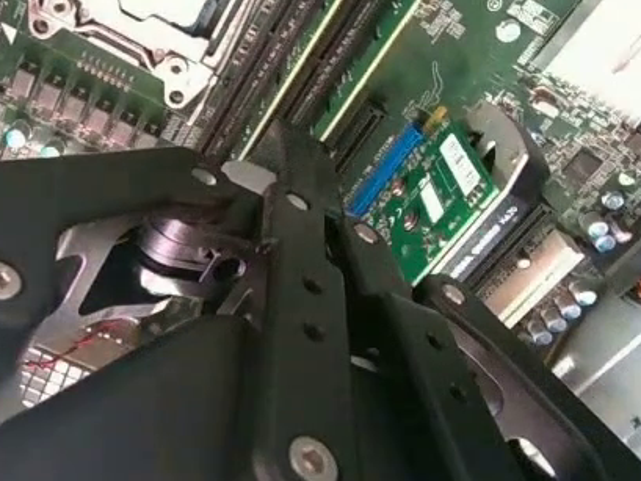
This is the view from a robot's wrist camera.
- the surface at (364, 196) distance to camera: 9.9 inches.
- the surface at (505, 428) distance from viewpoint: 4.5 inches.
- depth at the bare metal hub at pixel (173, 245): 4.4 inches.
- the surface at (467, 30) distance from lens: 8.9 inches.
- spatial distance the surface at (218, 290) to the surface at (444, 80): 6.0 inches.
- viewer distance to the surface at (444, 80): 9.3 inches.
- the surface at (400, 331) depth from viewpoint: 3.9 inches.
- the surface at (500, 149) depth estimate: 7.6 inches.
